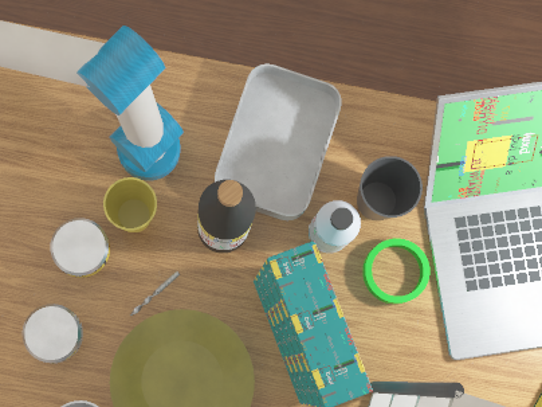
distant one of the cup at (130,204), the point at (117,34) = The cup at (130,204).
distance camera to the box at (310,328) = 1.25 metres.
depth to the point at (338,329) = 1.25 metres.
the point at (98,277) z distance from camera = 1.54 metres.
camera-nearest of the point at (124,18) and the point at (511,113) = The point at (511,113).
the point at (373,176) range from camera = 1.56 metres.
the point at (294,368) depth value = 1.42 metres.
